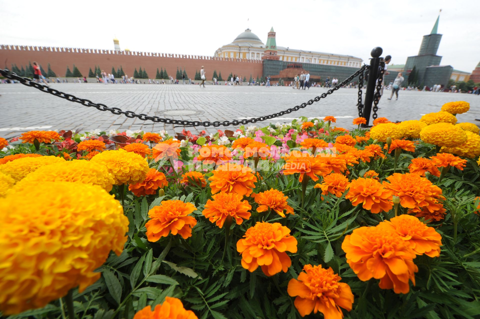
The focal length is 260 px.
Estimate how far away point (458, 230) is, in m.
1.116
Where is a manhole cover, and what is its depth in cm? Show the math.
Position in the image: (181, 112)
Edge pixels: (160, 112), (202, 112)
Size in the image = 202 - 160 = 42 px
Actual size ≈ 67.9 cm
Distance from the camera = focal length * actual size / size in the image = 260 * 67.9 / 42 = 420.3 cm
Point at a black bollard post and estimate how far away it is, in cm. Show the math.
Position in the image: (371, 82)
Edge pixels: (364, 127), (378, 46)
Size in the image = sqrt((378 - 364)^2 + (127 - 46)^2) = 82 px
Actual size ≈ 85.1 cm
Distance from the camera = focal length * actual size / size in the image = 260 * 85.1 / 82 = 269.8 cm
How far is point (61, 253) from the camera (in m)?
0.702
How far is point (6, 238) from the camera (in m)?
0.680
